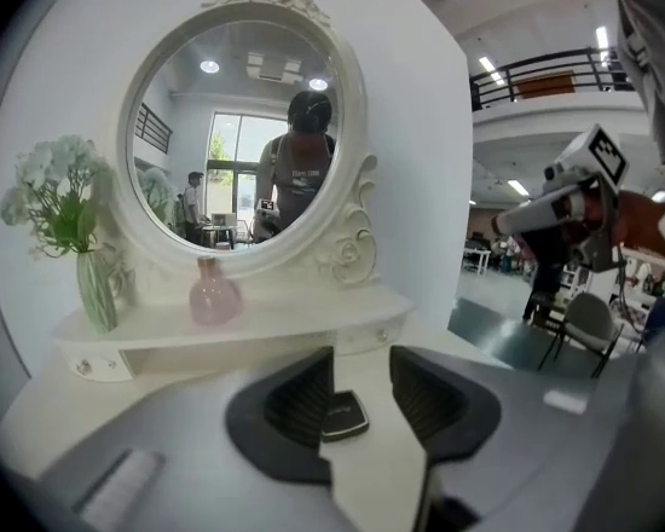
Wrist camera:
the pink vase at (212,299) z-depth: 10.7 in
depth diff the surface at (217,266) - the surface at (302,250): -3.3 in
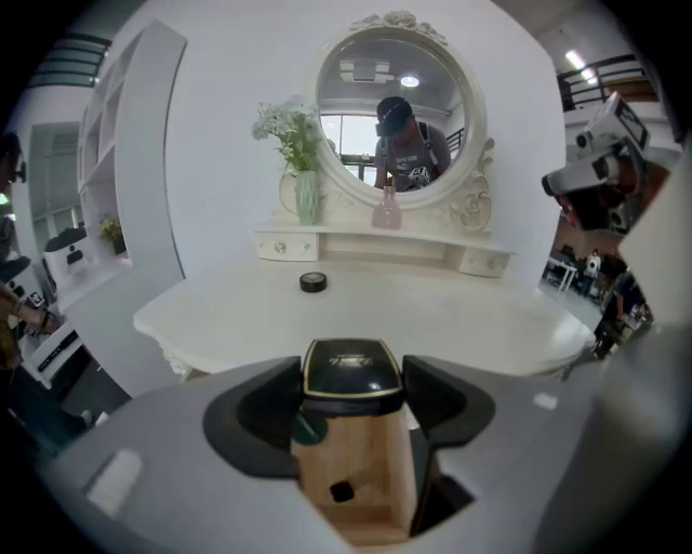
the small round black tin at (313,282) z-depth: 10.8 in
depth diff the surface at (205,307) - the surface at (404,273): -6.4 in
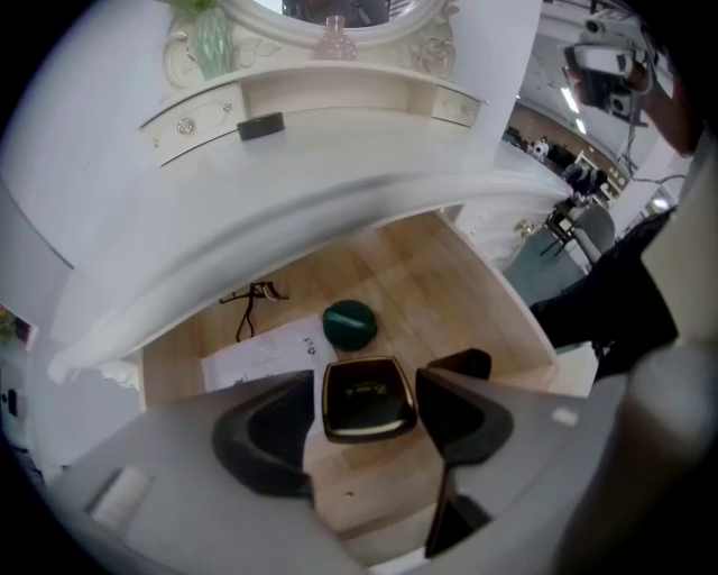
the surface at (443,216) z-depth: 6.1 in
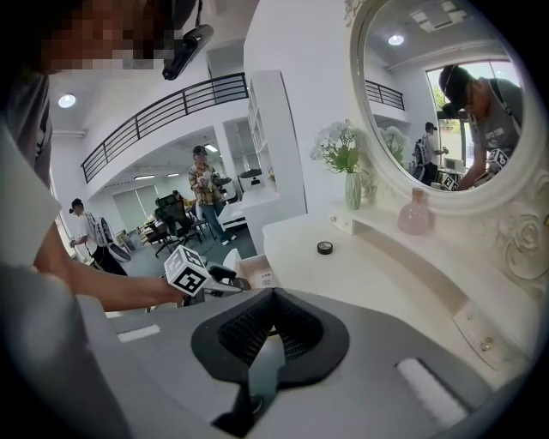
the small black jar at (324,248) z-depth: 15.1 in
